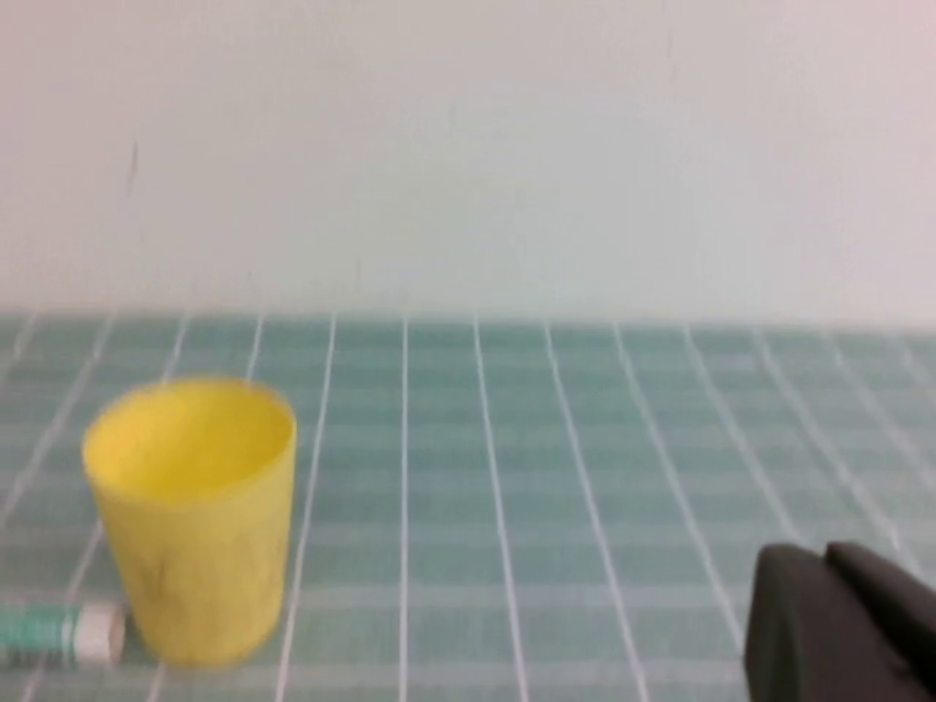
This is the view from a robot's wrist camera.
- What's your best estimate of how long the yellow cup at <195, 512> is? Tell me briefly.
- End to end, the yellow cup at <195, 512> spans about 11.9 centimetres.
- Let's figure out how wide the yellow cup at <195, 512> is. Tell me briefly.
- The yellow cup at <195, 512> has a width of 7.2 centimetres.
